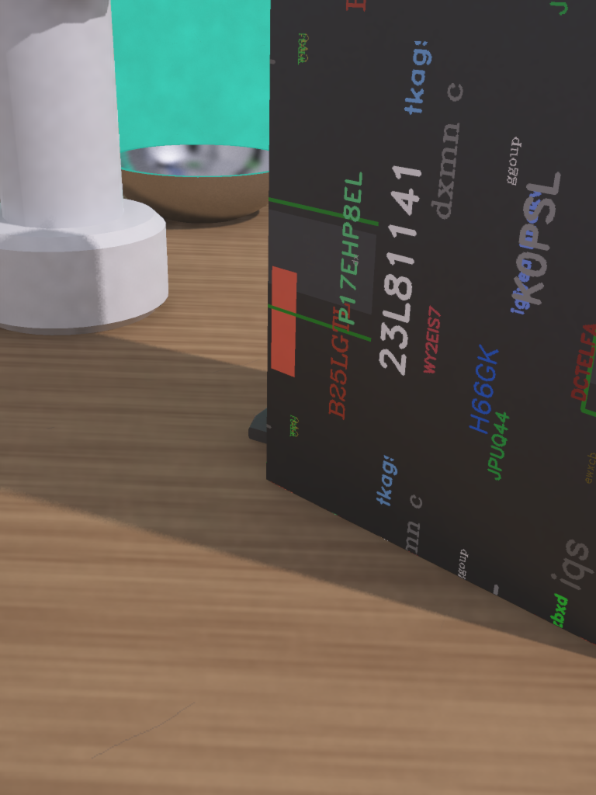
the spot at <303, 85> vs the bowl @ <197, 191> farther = The bowl @ <197, 191>.
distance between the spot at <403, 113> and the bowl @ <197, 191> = 28 cm.
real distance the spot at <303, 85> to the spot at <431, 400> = 7 cm.
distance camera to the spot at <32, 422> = 24 cm.
